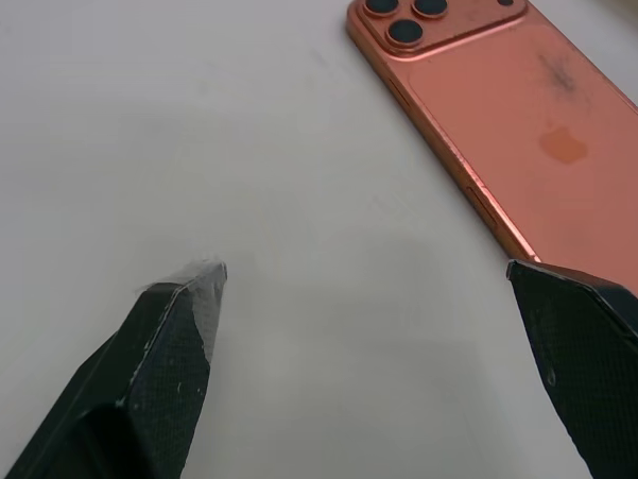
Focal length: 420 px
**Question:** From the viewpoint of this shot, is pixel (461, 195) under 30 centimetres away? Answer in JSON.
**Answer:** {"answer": true}

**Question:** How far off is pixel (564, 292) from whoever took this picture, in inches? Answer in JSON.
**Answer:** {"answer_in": 3.0}

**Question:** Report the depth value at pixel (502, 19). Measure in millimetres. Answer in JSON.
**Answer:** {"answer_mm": 161}

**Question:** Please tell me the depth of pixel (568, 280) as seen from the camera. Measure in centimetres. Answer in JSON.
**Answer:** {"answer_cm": 7.5}

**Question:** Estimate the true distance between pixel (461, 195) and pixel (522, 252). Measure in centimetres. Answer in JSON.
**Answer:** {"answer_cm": 3.0}

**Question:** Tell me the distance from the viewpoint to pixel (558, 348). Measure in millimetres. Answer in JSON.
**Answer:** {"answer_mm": 79}

